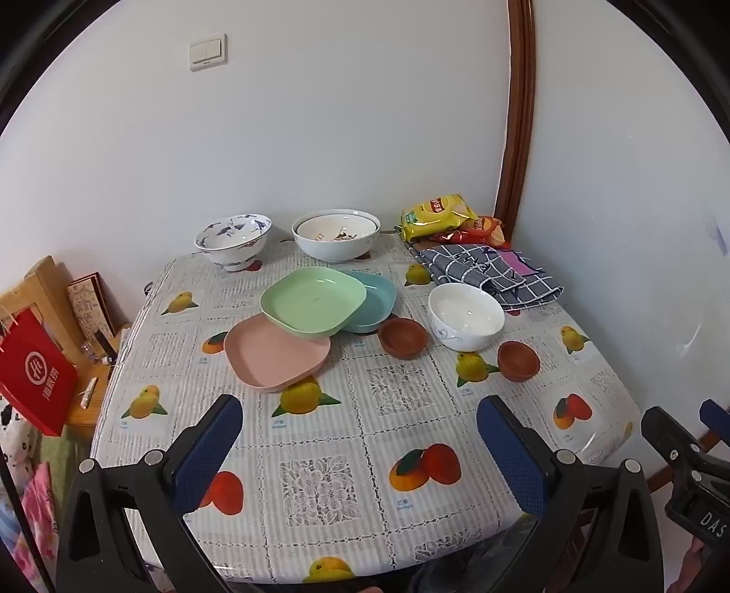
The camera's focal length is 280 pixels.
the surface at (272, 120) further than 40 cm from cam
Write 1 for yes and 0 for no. 1
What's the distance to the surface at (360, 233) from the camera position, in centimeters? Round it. 66 cm
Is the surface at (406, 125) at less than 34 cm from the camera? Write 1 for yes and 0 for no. 0
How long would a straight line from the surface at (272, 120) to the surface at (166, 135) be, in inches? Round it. 11 in
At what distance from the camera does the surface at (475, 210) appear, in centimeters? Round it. 77 cm
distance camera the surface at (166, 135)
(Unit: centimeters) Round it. 45 cm
